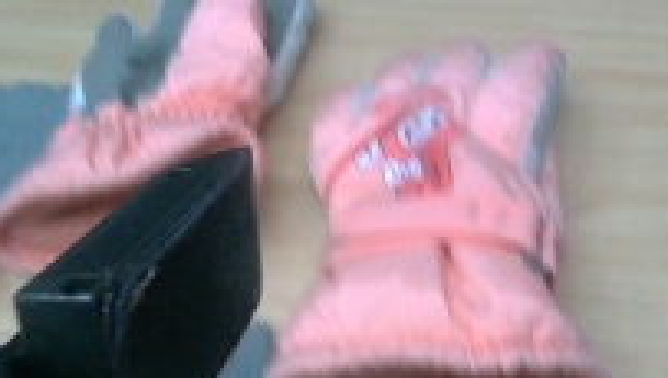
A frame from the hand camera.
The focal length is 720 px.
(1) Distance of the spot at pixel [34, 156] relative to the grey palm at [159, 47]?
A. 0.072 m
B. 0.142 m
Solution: A
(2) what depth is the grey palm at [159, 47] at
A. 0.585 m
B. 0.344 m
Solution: B
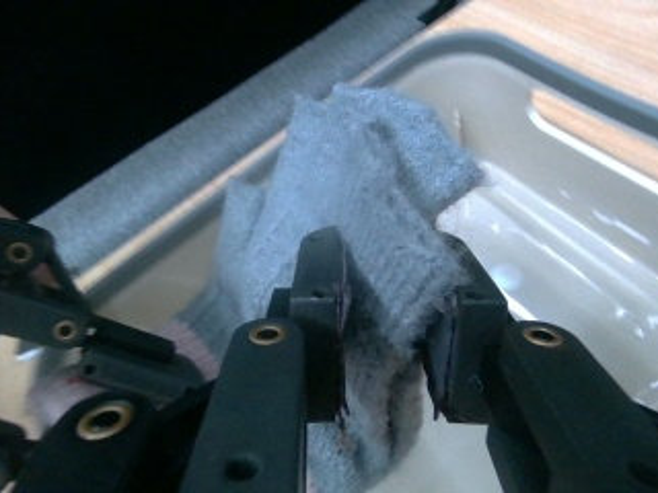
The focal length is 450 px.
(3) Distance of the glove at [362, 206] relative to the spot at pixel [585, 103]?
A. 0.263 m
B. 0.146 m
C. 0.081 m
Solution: B
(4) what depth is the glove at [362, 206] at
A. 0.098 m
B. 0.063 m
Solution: A
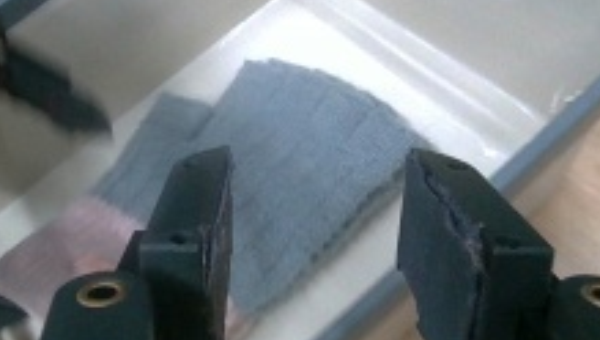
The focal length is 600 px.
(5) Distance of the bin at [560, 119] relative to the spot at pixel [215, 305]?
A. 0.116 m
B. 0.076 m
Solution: A
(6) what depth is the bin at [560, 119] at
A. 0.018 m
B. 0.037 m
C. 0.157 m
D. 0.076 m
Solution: C
